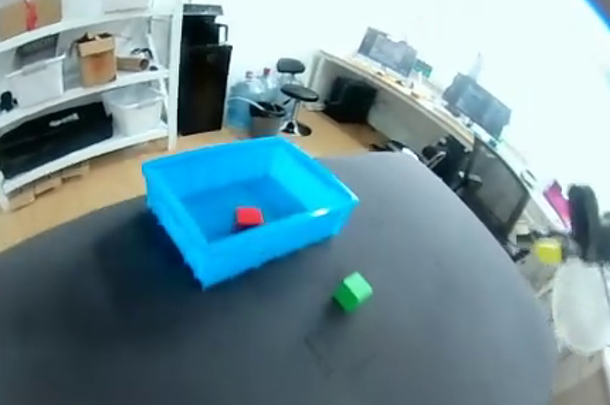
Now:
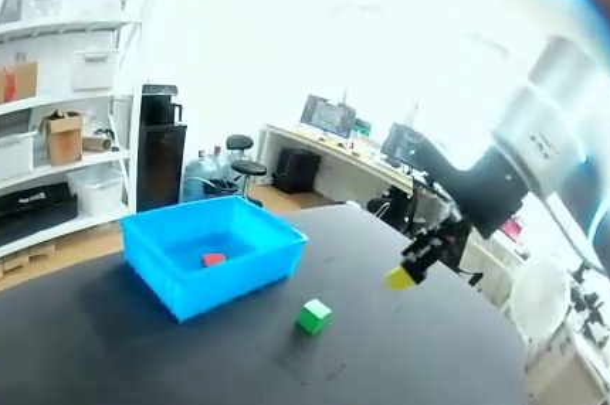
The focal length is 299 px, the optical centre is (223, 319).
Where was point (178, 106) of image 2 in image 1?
[223, 26]
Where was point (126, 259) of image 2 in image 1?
[150, 207]
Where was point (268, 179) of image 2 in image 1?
[320, 105]
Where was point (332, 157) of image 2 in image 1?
[389, 94]
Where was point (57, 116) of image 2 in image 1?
[87, 39]
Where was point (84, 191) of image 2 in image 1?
[120, 111]
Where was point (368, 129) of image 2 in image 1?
[429, 71]
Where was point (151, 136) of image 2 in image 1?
[193, 56]
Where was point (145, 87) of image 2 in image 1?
[186, 6]
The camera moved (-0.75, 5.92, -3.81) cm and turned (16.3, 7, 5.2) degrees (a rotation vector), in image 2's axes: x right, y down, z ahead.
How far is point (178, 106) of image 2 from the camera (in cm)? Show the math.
Same point in image 1: (223, 26)
Lens distortion: too large to triangulate
Depth: about 170.9 cm
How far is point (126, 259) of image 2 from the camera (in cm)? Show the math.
Same point in image 1: (150, 207)
Lens distortion: too large to triangulate
Depth: about 42.2 cm
